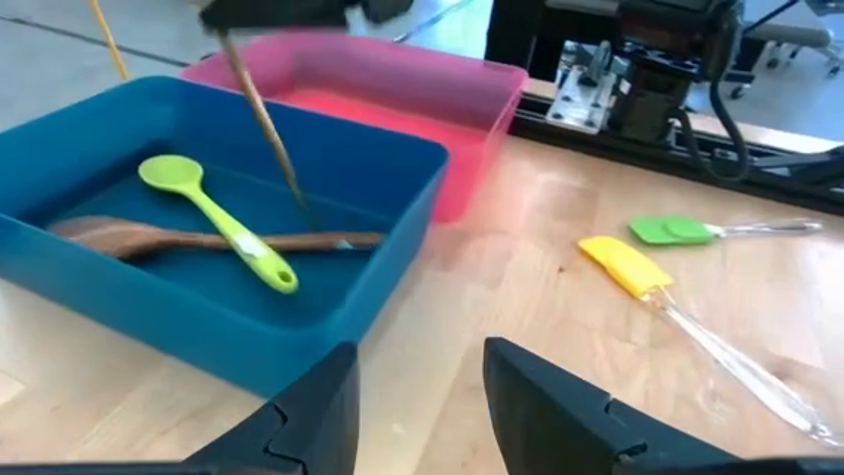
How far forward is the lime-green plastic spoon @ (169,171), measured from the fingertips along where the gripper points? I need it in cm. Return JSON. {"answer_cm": 27.1}
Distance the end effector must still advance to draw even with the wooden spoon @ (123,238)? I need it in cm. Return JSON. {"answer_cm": 18.7}
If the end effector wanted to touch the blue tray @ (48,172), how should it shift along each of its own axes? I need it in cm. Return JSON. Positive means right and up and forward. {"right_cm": -22.7, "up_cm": 0.9, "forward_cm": 22.3}
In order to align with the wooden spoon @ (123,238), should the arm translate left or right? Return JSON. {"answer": "left"}
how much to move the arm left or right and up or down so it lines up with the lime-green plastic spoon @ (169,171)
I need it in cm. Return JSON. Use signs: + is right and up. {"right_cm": -16.5, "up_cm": 0.3}
